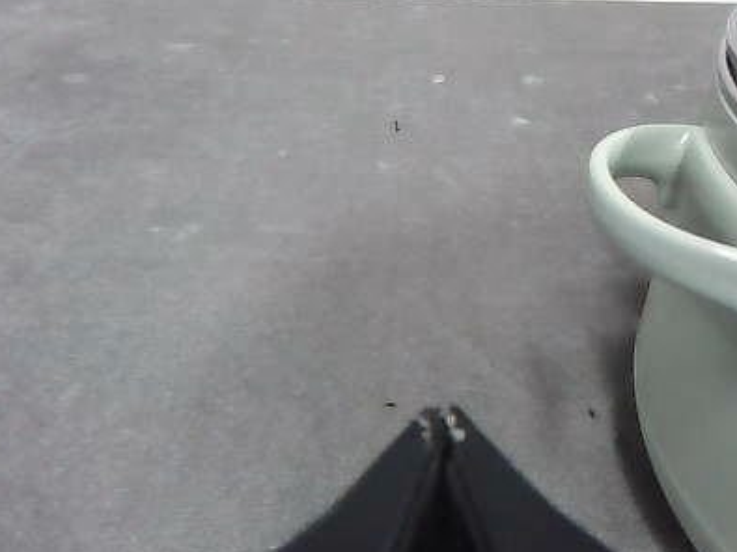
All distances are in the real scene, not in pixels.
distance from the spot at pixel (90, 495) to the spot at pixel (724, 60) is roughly 228 mm
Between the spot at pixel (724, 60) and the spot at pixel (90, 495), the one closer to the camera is the spot at pixel (724, 60).
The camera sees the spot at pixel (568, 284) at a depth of 370 mm.
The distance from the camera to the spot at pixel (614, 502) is 270 mm.
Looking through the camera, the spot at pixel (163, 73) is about 579 mm away.
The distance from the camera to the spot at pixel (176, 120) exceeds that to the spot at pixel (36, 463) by 228 mm.
